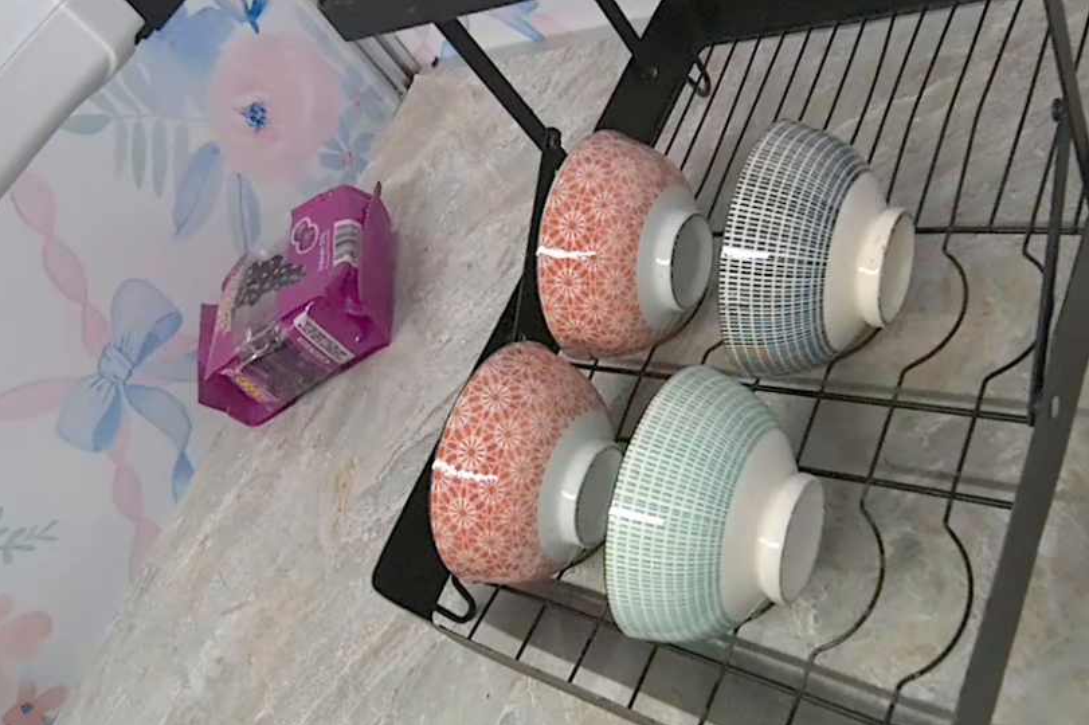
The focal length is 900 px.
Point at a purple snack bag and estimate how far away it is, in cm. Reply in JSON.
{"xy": [304, 309], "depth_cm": 66.0}
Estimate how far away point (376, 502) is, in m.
0.612
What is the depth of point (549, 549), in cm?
42.3
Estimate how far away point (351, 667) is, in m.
0.549
